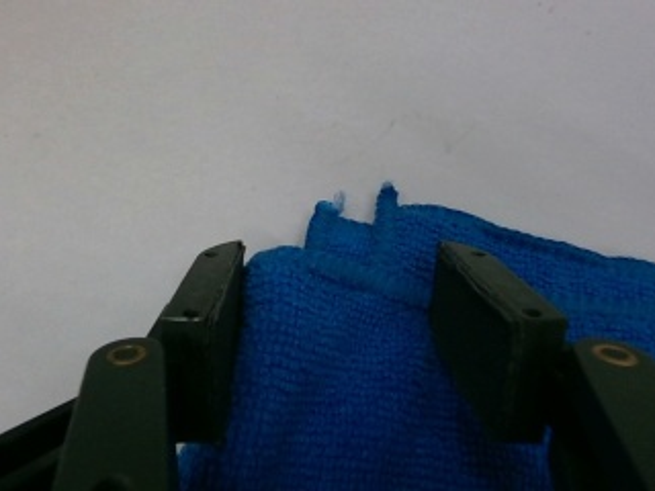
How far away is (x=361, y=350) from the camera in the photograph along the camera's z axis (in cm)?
9.2

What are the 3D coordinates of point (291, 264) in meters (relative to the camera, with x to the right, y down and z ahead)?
(-0.008, 0.004, 0.095)

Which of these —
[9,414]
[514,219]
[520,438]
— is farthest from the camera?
[514,219]

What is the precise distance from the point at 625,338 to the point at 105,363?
103 mm

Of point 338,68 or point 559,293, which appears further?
point 338,68

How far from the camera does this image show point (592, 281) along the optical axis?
0.104 meters

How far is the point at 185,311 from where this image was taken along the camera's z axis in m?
0.068

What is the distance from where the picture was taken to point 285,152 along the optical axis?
131mm

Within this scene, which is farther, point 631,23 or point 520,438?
point 631,23

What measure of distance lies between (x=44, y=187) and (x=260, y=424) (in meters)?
0.093

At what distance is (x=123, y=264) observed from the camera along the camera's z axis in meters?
0.114

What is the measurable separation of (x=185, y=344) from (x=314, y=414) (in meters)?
0.032

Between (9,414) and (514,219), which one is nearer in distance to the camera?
(9,414)

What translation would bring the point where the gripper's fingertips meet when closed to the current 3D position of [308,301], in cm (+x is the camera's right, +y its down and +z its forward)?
(-0.6, 0.5, -2.1)

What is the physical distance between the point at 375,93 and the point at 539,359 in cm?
10.1

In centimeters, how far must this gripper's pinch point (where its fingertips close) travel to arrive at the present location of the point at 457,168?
5.1

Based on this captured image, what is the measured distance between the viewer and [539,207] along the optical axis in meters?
0.131

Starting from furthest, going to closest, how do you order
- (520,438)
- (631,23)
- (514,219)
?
1. (631,23)
2. (514,219)
3. (520,438)

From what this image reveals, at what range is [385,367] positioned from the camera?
3.58 inches

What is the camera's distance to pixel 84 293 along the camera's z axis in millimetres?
110

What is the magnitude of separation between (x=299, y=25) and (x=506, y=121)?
2.97 inches

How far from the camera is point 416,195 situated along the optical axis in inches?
5.07

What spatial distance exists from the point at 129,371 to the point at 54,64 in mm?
126

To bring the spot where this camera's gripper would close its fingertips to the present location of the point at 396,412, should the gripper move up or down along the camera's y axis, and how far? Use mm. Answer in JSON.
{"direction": "down", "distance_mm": 26}

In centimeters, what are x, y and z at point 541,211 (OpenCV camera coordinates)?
(6.1, -1.0, 13.0)

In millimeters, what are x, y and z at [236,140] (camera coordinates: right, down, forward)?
(-27, -31, 132)

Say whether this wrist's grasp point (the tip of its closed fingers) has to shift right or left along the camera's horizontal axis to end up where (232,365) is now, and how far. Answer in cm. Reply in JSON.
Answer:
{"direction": "left", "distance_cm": 1.9}
